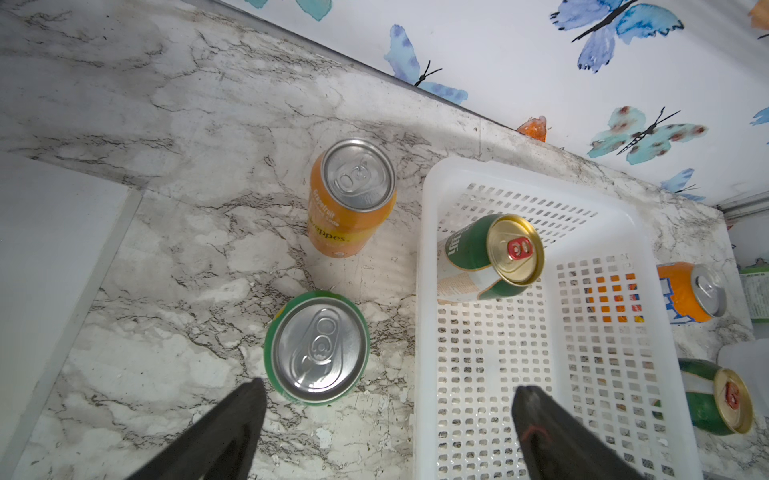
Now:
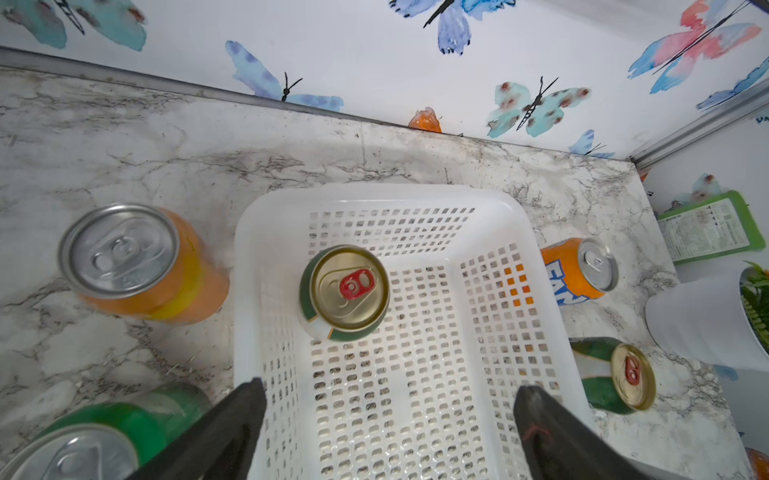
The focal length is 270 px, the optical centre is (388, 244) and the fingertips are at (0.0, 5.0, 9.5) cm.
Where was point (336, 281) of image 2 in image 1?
[504, 241]
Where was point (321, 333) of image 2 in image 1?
[482, 283]
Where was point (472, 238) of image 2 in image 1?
[579, 242]
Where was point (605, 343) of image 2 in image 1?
[704, 364]
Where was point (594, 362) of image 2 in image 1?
[695, 378]
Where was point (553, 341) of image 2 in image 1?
[659, 348]
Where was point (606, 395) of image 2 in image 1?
[703, 411]
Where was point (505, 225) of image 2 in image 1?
[621, 235]
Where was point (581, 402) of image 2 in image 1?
[684, 412]
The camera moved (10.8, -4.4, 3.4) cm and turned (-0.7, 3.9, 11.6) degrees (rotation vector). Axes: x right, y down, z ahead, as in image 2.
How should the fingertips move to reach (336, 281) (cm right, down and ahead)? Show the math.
Match in image 1: (504, 241)
Lens distortion: small
Without the rotation = (504, 241) rotated by (0.7, -3.9, -11.6) degrees = (480, 217)
Disparity in x = 480 - 336 = 144 px
Pixels from centre = 480 - 388 = 92 px
Depth = (focal length * move right - pixels from centre * move ahead) / disparity = (270 * 10.8 - 92 * 3.4) / 144 = (2916 - 312.8) / 144 = 2603.2 / 144 = 18.1 cm
Right of the camera ≈ -3.5 cm
Down from the camera ≈ 2.3 cm
Offset = (right, down, depth) - fingertips = (-3.5, 2.3, 18.1) - (0.0, 5.0, 9.5) = (-3.5, -2.7, 8.6) cm
Between the fingers? no
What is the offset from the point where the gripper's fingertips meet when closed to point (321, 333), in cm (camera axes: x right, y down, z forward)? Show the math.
Match in image 1: (482, 283)
Lens distortion: small
Without the rotation = (482, 283) rotated by (0.7, -3.9, -11.6) degrees = (467, 261)
Disparity in x = 467 - 321 = 146 px
Pixels from centre = 467 - 388 = 79 px
Depth = (focal length * move right - pixels from centre * move ahead) / disparity = (270 * 10.8 - 79 * 3.4) / 146 = (2916 - 268.6) / 146 = 2647.4 / 146 = 18.1 cm
Right of the camera ≈ -4.5 cm
Down from the camera ≈ 5.6 cm
Offset = (right, down, depth) - fingertips = (-4.5, 5.6, 18.1) - (0.0, 5.0, 9.5) = (-4.5, 0.6, 8.6) cm
Between the fingers? no
